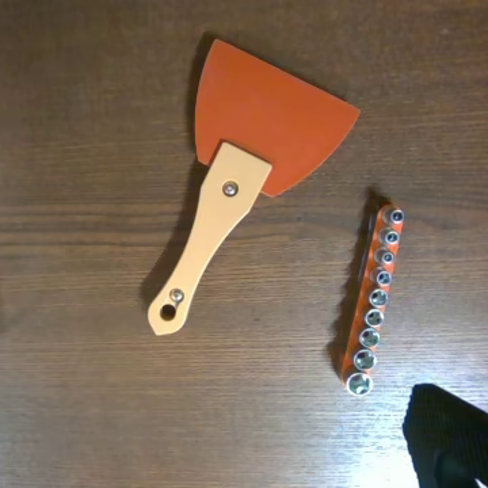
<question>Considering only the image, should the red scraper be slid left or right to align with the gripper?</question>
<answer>left</answer>
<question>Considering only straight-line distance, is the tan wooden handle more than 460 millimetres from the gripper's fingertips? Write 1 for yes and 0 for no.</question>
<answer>0</answer>
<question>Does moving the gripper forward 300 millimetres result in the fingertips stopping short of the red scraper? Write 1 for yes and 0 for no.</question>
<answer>0</answer>
